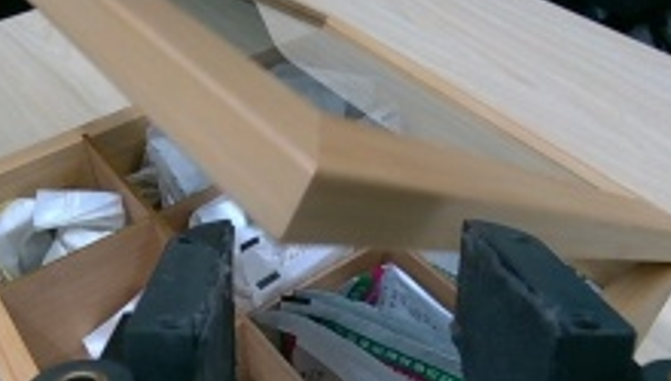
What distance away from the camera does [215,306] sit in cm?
7.8

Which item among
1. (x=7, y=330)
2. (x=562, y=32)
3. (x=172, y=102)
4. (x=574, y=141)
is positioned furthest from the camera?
(x=562, y=32)

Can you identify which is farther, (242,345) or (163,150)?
(163,150)

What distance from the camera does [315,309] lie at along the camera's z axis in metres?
0.231

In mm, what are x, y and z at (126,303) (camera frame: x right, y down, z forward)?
(-93, 50, 285)

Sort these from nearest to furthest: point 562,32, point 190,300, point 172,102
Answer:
point 190,300, point 172,102, point 562,32

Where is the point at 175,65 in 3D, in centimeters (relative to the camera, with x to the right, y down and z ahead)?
(-2.5, -1.9, 10.3)

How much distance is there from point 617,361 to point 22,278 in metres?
0.228

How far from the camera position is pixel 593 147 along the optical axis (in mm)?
435

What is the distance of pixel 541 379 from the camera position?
75 mm

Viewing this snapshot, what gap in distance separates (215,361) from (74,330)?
224 mm

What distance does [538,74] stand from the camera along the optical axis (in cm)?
49.9

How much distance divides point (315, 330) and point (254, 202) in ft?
0.482

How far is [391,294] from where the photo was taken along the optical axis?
0.808 feet

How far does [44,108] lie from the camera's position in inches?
17.92

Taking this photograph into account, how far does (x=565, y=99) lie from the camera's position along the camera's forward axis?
475 mm

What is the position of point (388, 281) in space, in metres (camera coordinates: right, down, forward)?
(0.020, 0.035, 0.249)

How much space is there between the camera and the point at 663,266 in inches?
10.30

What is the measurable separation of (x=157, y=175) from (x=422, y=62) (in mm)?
271

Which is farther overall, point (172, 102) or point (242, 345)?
point (242, 345)

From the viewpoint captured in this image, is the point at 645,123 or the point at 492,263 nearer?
the point at 492,263

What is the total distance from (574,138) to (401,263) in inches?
9.20

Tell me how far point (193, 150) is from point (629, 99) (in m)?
0.445
